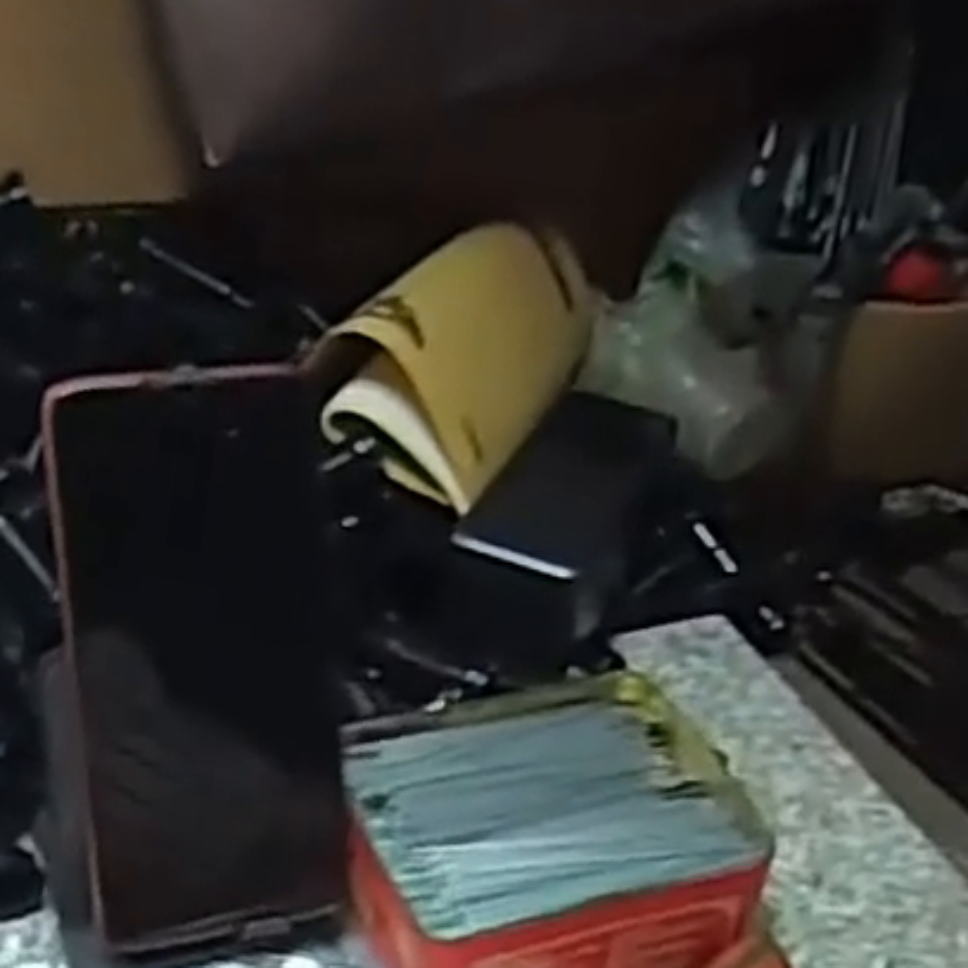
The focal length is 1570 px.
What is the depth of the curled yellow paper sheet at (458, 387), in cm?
67.7
